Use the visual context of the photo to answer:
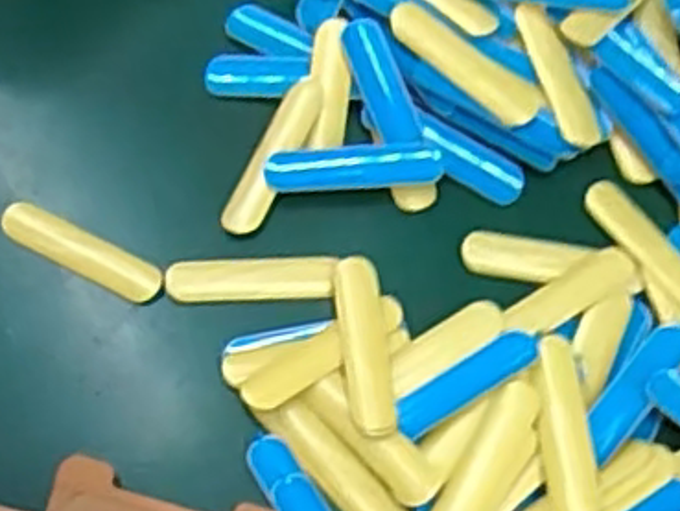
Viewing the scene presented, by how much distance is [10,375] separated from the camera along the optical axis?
13.60 inches

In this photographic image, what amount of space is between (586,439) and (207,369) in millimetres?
126

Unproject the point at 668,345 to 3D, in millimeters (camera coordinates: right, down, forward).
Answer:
(107, 31, 359)

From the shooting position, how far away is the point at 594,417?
1.131 feet

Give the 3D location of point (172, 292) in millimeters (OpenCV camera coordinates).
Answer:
(-59, 13, 365)

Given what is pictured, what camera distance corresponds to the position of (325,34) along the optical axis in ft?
1.310

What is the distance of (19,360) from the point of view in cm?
34.9

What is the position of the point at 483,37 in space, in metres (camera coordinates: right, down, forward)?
(0.051, -0.078, 0.407)

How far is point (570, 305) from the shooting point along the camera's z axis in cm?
36.8

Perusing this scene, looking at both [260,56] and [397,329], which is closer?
[397,329]

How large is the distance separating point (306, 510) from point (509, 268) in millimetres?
112

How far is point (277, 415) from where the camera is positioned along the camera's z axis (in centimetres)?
34.5

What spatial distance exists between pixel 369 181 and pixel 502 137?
0.050 m

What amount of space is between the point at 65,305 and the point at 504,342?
150 mm

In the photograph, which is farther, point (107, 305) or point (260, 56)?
point (260, 56)

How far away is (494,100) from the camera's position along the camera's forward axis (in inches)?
15.55

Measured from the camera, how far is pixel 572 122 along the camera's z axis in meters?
0.397

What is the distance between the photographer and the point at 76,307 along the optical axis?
0.358m

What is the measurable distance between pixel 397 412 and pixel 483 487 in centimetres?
3.7

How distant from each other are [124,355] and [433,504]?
11.5 centimetres
